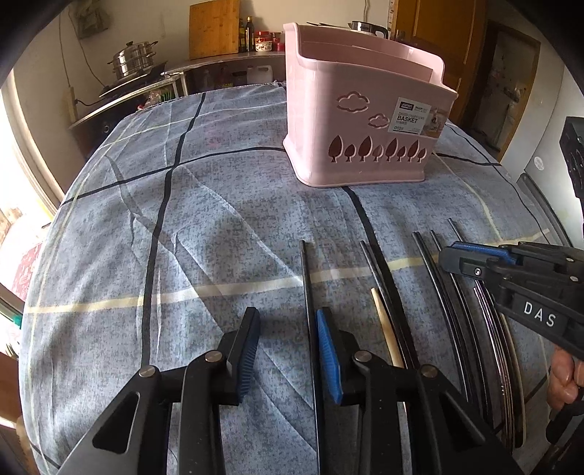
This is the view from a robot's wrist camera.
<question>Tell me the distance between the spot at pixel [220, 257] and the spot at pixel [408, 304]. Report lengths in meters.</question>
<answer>roughly 0.128 m</answer>
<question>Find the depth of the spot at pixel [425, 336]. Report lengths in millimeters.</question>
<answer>roughly 118 mm</answer>
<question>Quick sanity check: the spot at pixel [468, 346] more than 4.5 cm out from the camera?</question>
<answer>yes</answer>
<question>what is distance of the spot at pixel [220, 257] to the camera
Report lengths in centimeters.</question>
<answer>roughly 14.5 cm</answer>
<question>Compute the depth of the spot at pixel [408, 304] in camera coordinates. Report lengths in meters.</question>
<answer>roughly 0.130 m</answer>
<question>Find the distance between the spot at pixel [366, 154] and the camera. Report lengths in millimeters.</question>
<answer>roughly 175 mm</answer>
